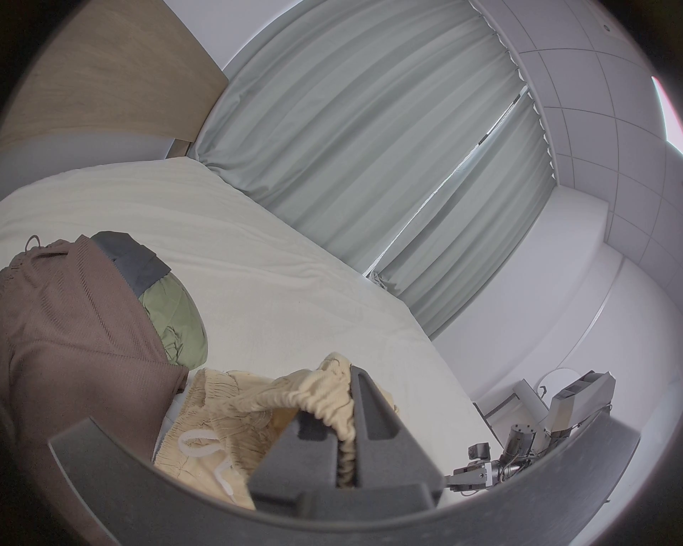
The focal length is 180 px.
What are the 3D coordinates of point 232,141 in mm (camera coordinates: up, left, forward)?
(720, 594, 784)

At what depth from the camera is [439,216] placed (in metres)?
1.288

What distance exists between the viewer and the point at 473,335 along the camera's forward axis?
175.5 cm

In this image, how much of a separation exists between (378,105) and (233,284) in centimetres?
122.1

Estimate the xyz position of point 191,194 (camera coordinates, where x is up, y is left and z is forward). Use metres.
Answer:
(0.280, 0.530, 0.511)

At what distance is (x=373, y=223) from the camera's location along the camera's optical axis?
4.049ft

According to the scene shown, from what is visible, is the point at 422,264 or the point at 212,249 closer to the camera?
the point at 212,249

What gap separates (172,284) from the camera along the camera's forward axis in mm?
230

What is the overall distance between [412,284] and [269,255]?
137.4cm

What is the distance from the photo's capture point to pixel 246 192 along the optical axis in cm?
92.9

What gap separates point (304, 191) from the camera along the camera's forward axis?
1.038 meters

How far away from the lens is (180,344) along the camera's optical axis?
18.5cm

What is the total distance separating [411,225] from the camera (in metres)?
1.300

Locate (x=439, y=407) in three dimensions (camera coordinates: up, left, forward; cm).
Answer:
(-50.1, -36.6, 53.9)

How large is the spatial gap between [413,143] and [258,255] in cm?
114.4

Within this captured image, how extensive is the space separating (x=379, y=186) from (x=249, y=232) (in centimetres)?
84.9

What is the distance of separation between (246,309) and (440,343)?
226.8 cm

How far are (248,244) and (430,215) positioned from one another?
1.243m

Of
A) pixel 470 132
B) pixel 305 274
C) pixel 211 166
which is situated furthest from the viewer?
pixel 470 132

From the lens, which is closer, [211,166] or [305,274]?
[305,274]

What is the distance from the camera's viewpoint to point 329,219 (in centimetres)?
116.6

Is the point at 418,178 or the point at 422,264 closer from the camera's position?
the point at 418,178

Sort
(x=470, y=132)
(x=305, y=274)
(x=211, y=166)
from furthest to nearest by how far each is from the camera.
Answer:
(x=470, y=132) → (x=211, y=166) → (x=305, y=274)
